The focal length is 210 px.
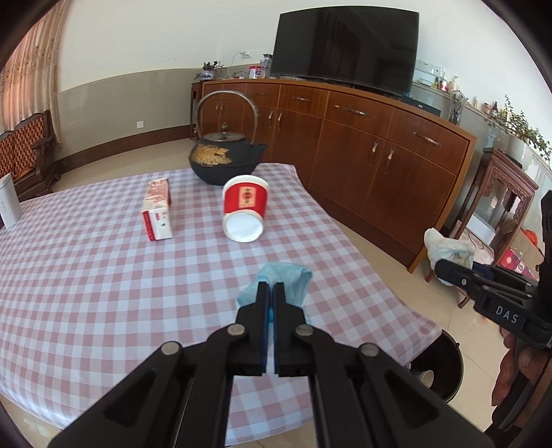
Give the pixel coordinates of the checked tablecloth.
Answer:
[86,275]

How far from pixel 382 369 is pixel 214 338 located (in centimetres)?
6.2

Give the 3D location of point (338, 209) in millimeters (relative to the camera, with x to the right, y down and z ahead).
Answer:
(401, -151, 1188)

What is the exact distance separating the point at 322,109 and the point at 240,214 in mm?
1056

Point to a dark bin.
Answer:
(438, 365)

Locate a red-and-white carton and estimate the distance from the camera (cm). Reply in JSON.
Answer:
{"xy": [157, 210], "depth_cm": 24.4}

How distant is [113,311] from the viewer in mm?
173

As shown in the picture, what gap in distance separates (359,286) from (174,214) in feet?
0.982

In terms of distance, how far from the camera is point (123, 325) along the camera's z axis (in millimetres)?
164

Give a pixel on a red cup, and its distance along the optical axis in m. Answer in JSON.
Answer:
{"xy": [246, 212], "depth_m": 0.256}

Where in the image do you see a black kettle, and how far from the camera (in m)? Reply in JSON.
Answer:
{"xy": [224, 161], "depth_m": 0.362}

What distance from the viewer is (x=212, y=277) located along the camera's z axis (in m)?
0.234

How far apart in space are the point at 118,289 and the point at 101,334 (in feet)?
0.204

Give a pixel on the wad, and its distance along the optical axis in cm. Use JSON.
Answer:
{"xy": [446, 249], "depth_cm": 14.3}

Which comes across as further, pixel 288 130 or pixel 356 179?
pixel 288 130

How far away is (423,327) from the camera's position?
199 mm

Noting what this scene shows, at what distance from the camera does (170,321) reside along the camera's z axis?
7.16 inches

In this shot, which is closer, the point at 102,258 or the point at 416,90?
the point at 102,258

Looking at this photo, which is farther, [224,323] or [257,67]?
[257,67]

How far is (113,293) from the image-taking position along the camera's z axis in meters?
0.191

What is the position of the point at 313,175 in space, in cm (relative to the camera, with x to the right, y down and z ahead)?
(26.7, -36.3, 123.3)

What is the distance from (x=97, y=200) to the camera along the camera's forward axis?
0.340 meters

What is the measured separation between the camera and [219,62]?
1855 millimetres
